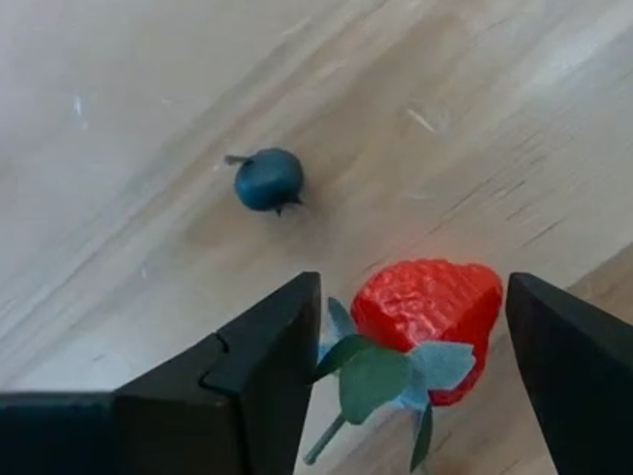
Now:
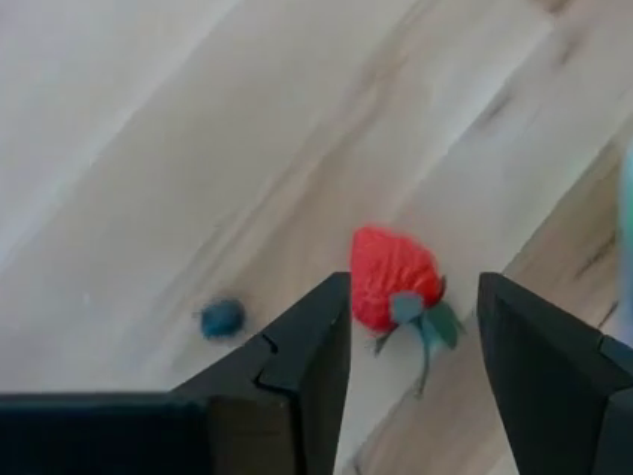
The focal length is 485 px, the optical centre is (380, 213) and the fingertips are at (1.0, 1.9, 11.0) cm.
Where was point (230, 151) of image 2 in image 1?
out of view
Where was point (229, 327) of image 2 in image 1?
[279, 193]
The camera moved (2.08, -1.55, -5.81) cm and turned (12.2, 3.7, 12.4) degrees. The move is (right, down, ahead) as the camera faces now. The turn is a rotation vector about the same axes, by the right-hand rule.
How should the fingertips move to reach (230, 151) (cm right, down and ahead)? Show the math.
Match in image 1: out of view, so can't triangulate
Depth by eye: about 17.2 cm
Right of the camera = (x - centre x) * depth / focal length = (230 - 380) * 17.2 / 485 = -5.3 cm
Down from the camera = (y - centre y) * depth / focal length = (151 - 213) * 17.2 / 485 = -2.2 cm
From the fingertips = (right, down, depth) - fingertips = (-5.3, -2.2, 17.2) - (1.0, 1.9, 11.0) = (-6.3, -4.1, 6.2) cm
Would the fingertips close on that exact spot? no
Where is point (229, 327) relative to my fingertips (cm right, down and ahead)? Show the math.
Match in image 1: (279, 193)
Lens distortion: small, but the point shifts too little to triangulate reliably
Depth by eye: about 16.2 cm
Right of the camera = (x - centre x) * depth / focal length = (229 - 380) * 16.2 / 485 = -5.0 cm
Down from the camera = (y - centre y) * depth / focal length = (327 - 213) * 16.2 / 485 = 3.8 cm
From the fingertips = (right, down, depth) - fingertips = (-5.0, 3.8, 16.2) - (1.0, 1.9, 11.0) = (-6.0, 1.9, 5.2) cm
Would the fingertips close on that exact spot? no
